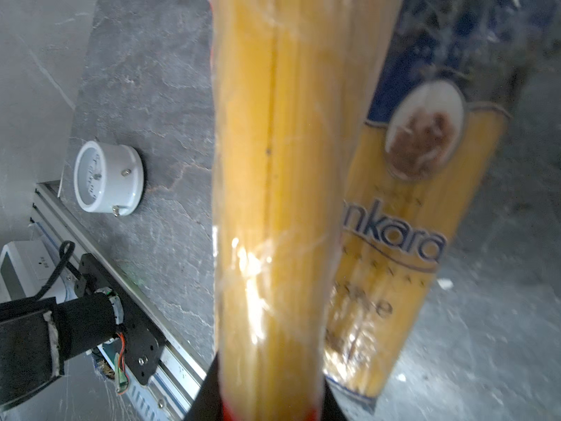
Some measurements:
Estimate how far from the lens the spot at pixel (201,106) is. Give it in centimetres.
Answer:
25 cm.
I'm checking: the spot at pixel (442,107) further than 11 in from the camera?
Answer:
No.
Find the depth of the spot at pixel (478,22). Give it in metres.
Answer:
0.14 m.
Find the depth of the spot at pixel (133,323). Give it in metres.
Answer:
0.29 m.
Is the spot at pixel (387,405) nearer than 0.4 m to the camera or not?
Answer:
Yes.
